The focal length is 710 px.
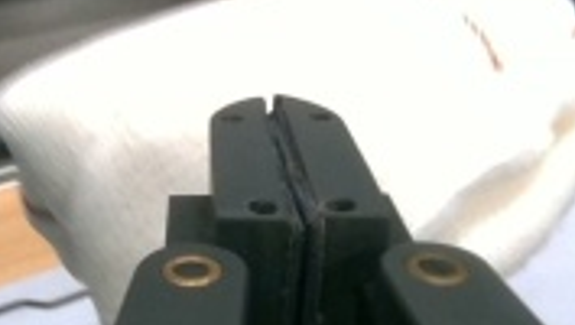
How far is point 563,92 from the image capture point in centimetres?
15.5

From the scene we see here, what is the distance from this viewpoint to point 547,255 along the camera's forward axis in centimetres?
51.6

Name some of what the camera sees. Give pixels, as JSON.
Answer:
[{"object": "white towel", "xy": [352, 53]}]

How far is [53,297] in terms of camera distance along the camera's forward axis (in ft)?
1.34

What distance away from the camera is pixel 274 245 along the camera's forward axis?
77 millimetres

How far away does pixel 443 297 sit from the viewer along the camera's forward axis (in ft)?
0.22

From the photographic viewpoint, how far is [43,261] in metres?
0.44
